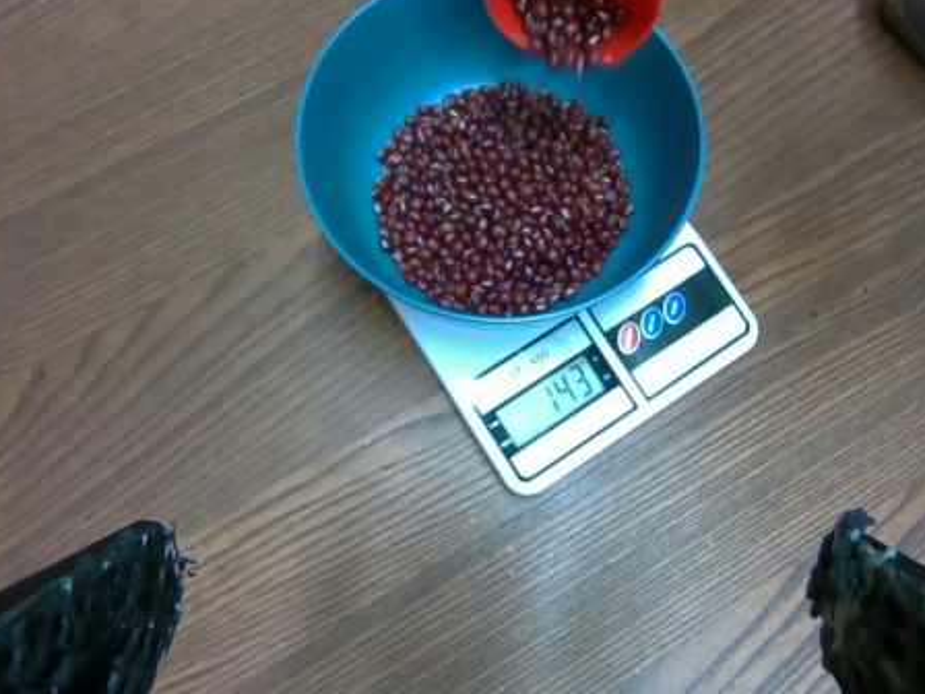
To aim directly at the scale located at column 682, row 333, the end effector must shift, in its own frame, down.
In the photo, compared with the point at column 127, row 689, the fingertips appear higher.
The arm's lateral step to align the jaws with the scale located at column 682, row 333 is 8.9 cm to the right.
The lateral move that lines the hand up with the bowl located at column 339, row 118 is 7.5 cm to the left.
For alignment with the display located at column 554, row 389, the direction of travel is right.
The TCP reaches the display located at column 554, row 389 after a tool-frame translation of 2.4 cm to the right, 10.2 cm down and 21.2 cm forward.
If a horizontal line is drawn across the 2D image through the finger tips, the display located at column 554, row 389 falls above it.
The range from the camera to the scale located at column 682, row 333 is 34.0 cm.
